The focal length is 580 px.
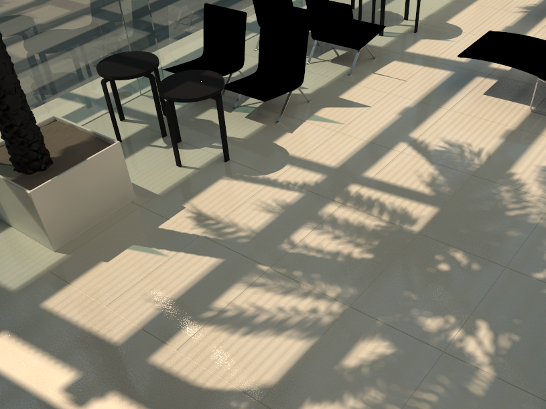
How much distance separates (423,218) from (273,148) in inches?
78.1

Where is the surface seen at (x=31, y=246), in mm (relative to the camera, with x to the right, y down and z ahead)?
(-2245, 391, 5491)

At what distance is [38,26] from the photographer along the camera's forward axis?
6.58 metres

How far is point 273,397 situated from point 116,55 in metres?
4.62

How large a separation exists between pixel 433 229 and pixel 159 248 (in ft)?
8.19

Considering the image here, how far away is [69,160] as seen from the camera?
18.0 feet

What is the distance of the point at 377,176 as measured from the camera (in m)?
6.07

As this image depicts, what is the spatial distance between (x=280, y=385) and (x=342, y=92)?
4615 millimetres

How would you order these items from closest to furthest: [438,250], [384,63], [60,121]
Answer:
1. [438,250]
2. [60,121]
3. [384,63]

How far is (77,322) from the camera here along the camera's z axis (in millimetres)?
4631

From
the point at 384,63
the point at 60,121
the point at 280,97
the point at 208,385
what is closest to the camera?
the point at 208,385

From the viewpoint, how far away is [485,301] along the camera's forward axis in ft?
14.9

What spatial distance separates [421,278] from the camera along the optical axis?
4.80m

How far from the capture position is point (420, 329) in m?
4.33

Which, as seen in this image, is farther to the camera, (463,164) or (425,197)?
(463,164)

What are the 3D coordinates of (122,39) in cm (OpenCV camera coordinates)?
(-180, -195, 747)

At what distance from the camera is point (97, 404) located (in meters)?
3.96

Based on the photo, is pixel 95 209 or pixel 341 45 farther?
pixel 341 45

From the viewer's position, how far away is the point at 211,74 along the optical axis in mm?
6407

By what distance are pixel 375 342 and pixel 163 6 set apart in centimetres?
540

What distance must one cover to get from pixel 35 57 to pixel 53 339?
346 cm

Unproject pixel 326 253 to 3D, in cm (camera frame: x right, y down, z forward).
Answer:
(47, 43, 514)

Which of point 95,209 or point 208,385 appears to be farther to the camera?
point 95,209
